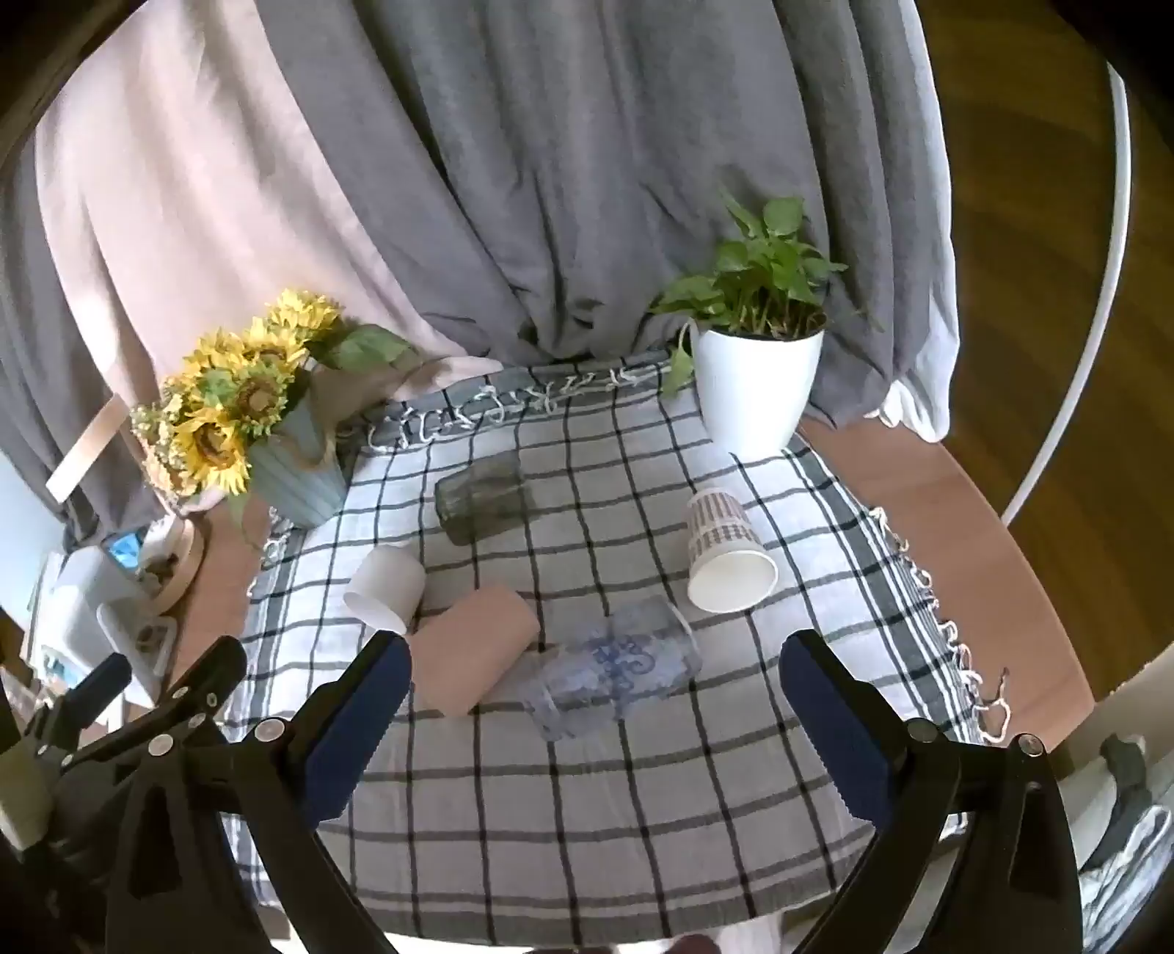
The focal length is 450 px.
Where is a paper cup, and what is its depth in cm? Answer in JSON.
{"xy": [731, 568], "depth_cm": 33.5}
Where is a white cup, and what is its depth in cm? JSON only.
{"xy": [385, 591], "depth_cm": 35.9}
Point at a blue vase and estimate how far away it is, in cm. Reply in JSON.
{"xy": [295, 472], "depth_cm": 44.3}
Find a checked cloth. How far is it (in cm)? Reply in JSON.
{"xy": [698, 813], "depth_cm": 25.8}
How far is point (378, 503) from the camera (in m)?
0.523
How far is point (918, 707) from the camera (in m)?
0.269
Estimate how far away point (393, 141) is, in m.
0.315
